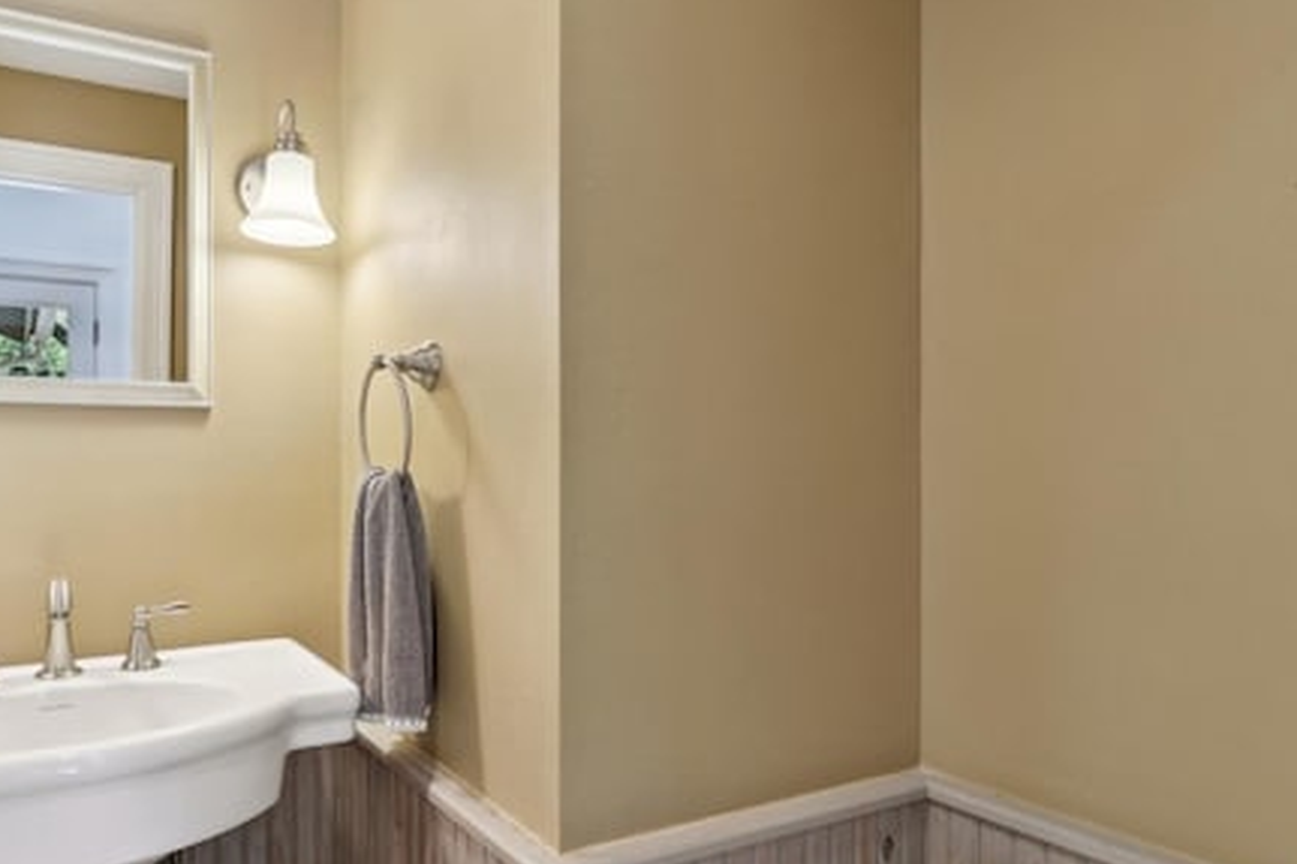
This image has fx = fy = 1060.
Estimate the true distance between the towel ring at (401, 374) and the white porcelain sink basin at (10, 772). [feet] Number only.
2
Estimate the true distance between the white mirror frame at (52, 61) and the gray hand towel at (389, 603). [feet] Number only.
3
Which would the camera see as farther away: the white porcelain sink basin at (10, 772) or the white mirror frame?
white mirror frame
